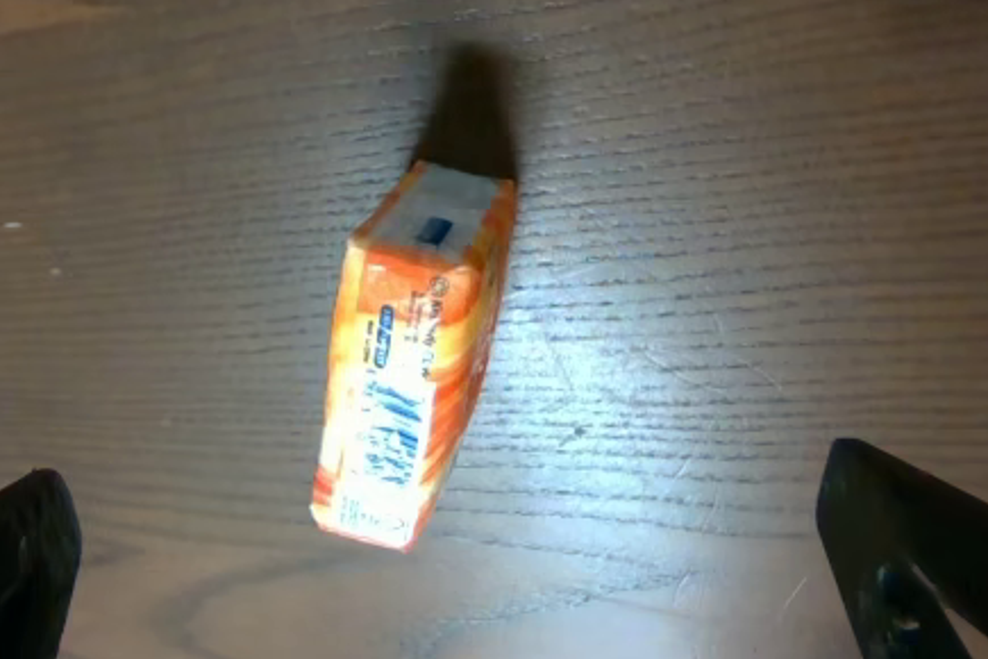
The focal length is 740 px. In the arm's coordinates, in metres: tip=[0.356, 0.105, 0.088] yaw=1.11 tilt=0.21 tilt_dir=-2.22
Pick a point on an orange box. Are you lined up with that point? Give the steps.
Orange box: pixel (419, 301)
Spot straight below the gripper: (487, 323)
Gap right in the picture ≈ -0.012 m
Gap up in the picture ≈ 0.008 m
Picture right, in the arm's axes = (cos(yaw), sin(yaw)) = (cos(1.11), sin(1.11)) = (0.445, 0.896)
Picture up, in the arm's axes = (-sin(yaw), cos(yaw)) = (-0.896, 0.445)
Move = gap right × picture right + gap up × picture up = -0.012 × (0.445, 0.896) + 0.008 × (-0.896, 0.445) = (-0.013, -0.007) m
Goal = tip + move = (0.356, 0.105) + (-0.013, -0.007) = (0.343, 0.098) m
Distance to move = √((-0.013)² + (-0.007)²) = 0.015 m
Lined up (within 0.02 m)? 0.015 < 0.02, so yes
